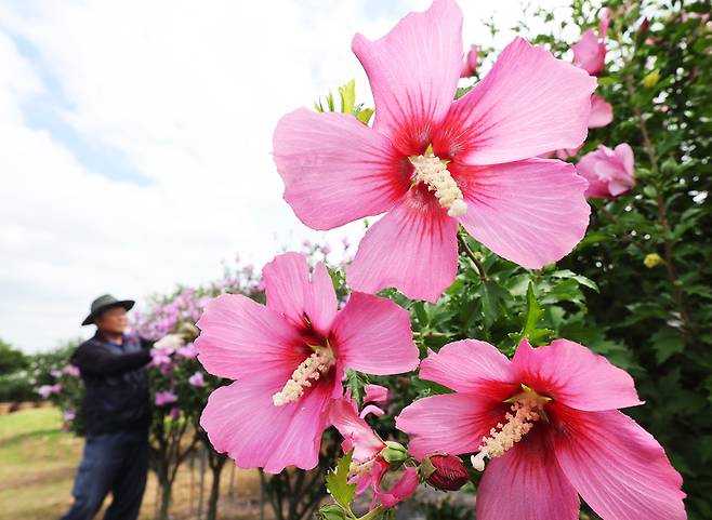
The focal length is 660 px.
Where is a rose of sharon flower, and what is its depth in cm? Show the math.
Pixel: (291, 361)
Endpoints: (209, 437), (369, 294)
Size in the image = √((369 - 209)² + (437 - 294)²) = 215 px
True size ≈ 8.4 cm
Depth = focal length × true size / size in the image = 660 × 8.4 / 215 = 25.8 cm
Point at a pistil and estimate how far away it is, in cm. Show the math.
Pixel: (508, 430)
Endpoints: (474, 467), (537, 398)
Size in the image = √((537 - 474)² + (467 - 398)²) = 93 px
True size ≈ 3.5 cm
Depth = focal length × true size / size in the image = 660 × 3.5 / 93 = 24.8 cm
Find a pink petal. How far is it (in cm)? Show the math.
Pixel: (517, 109)
Endpoints: (435, 148), (589, 77)
Size in the image = √((589 - 435)² + (148 - 77)²) = 170 px
True size ≈ 6.3 cm
Depth = focal length × true size / size in the image = 660 × 6.3 / 170 = 24.5 cm
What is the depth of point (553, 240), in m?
0.239
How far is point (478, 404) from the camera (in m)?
0.254
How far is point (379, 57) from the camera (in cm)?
24.3
